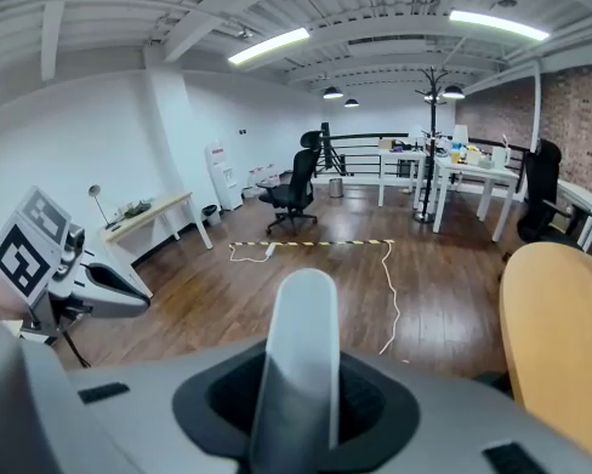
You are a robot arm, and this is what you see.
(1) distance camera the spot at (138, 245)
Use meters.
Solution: Somewhere near 2.109m.
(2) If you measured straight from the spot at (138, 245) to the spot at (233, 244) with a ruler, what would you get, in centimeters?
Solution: 144.3cm or so.
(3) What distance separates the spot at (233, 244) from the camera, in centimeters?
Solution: It's roughly 213.8cm from the lens.
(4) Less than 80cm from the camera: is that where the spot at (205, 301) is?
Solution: Nope.
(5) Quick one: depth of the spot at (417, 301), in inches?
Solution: Maybe 42.7in.
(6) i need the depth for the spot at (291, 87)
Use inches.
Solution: The spot at (291, 87) sits about 171.8in away.
